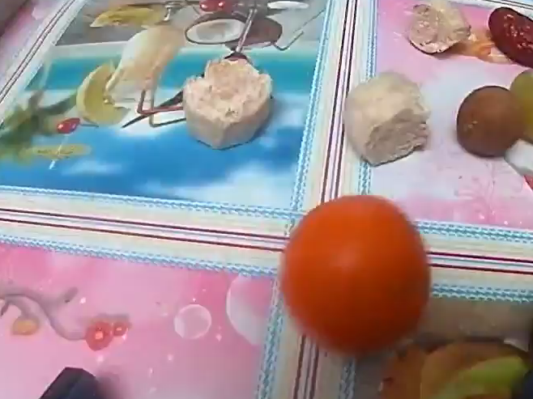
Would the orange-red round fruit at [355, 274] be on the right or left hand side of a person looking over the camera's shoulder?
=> right
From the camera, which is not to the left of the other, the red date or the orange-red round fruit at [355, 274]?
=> the red date
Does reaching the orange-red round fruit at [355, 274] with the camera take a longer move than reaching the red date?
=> no
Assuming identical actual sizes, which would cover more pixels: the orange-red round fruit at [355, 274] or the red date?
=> the orange-red round fruit
